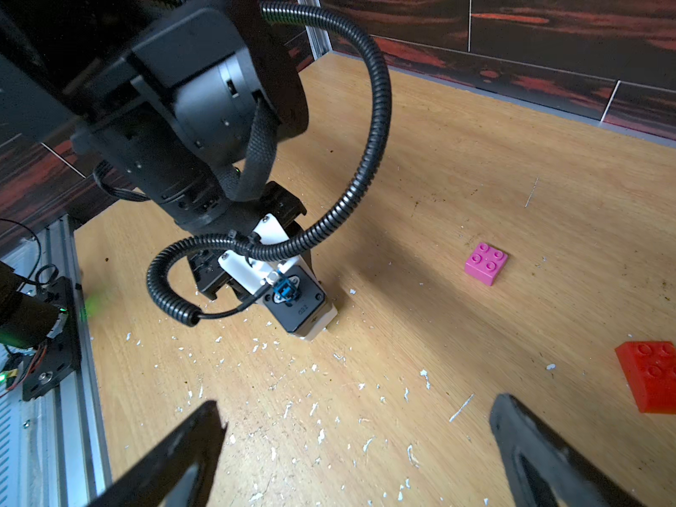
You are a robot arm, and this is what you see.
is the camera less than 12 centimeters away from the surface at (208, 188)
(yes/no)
No

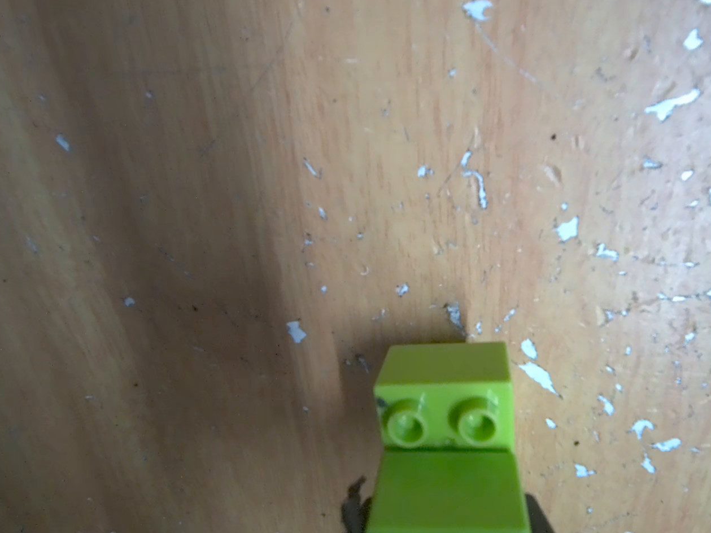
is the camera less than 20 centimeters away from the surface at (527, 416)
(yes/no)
Yes

